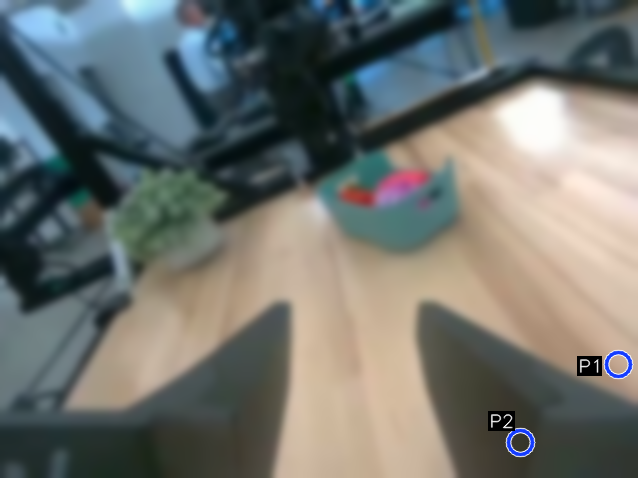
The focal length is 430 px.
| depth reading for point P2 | 6 centimetres |
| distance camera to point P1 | 24 centimetres |
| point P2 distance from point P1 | 23 centimetres |
